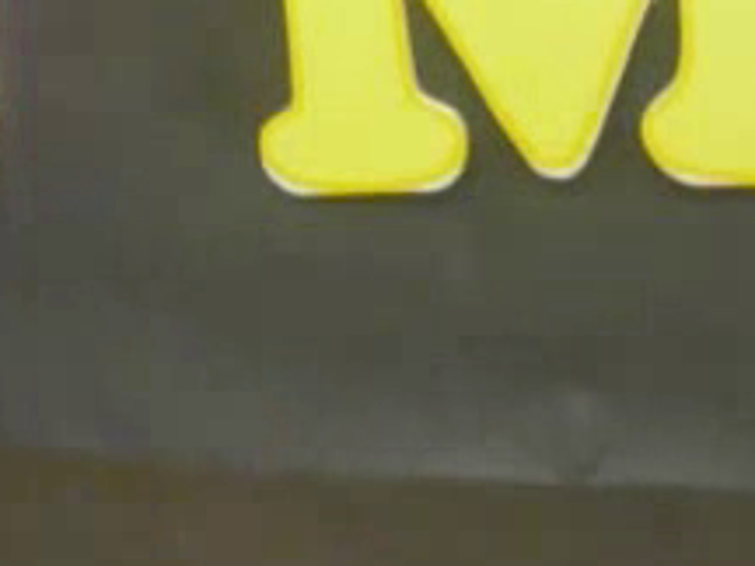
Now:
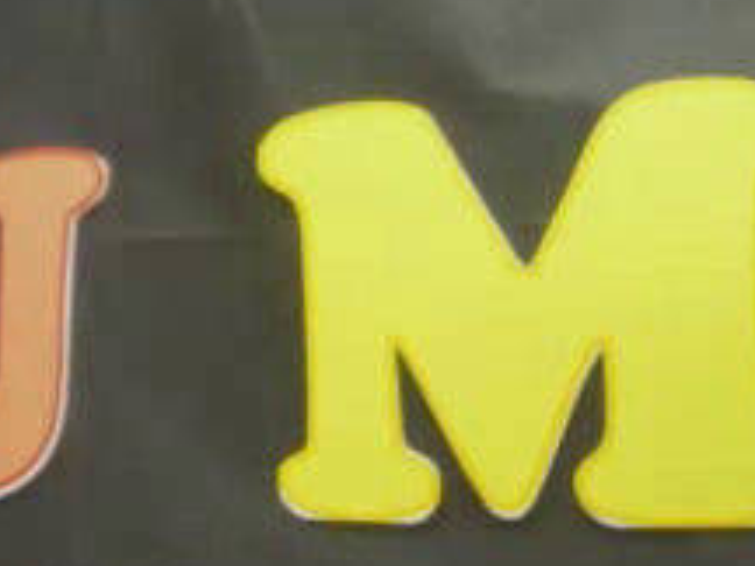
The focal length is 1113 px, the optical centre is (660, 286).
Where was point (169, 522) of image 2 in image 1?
[135, 223]
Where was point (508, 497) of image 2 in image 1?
[556, 151]
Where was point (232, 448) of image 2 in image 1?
[200, 118]
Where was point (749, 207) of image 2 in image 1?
out of view
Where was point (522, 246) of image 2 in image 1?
out of view
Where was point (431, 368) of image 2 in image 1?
out of view
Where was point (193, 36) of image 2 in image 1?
out of view
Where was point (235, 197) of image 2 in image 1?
out of view
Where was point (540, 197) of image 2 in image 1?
out of view
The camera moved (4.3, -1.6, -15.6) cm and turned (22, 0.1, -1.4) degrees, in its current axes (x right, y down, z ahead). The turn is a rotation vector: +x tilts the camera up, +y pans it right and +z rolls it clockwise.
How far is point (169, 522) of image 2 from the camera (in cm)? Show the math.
In image 1: (135, 223)
Lens distortion: too large to triangulate
Depth ≈ 69.6 cm
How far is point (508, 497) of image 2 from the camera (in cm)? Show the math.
In image 1: (556, 151)
Lens distortion: too large to triangulate
Depth ≈ 66.9 cm
